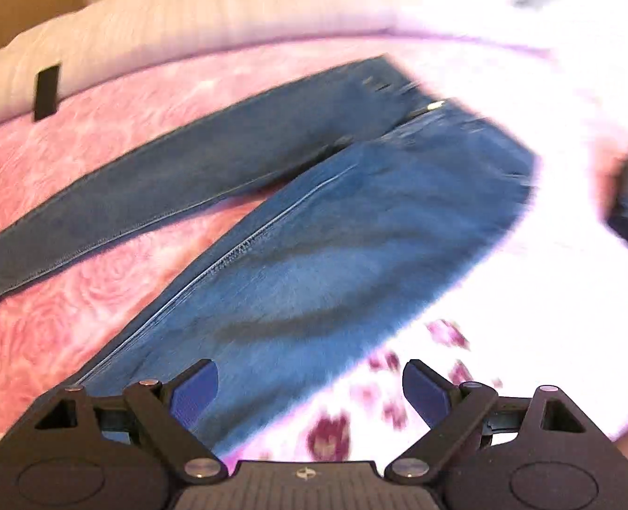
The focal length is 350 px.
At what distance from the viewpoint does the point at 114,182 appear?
17.65 inches

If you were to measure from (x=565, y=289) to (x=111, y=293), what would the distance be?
563 mm

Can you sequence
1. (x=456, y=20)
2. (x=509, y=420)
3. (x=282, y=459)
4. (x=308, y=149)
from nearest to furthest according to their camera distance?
(x=509, y=420), (x=282, y=459), (x=308, y=149), (x=456, y=20)

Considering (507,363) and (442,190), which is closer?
(507,363)

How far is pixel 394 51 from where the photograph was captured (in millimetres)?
703

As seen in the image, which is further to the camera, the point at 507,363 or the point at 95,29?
the point at 95,29

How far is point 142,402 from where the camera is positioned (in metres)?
0.076

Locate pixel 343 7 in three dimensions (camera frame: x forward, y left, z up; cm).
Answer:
(68.5, -6.9, 60.2)

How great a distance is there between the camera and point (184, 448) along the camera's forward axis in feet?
0.190

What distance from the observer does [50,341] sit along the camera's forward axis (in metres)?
0.310

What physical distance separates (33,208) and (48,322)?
0.246 m

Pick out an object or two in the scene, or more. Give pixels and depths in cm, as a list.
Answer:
- black strip [47,92]: 59.7 cm
- pink floral blanket [76,123]: 55.9 cm

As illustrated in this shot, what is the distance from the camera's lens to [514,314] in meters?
0.347

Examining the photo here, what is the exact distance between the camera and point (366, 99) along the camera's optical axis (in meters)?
0.543

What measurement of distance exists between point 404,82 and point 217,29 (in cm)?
44.6

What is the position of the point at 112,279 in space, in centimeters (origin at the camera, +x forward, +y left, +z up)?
(36.0, 23.6, -2.4)

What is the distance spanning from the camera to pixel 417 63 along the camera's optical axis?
0.679m

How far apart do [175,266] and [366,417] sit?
260 millimetres
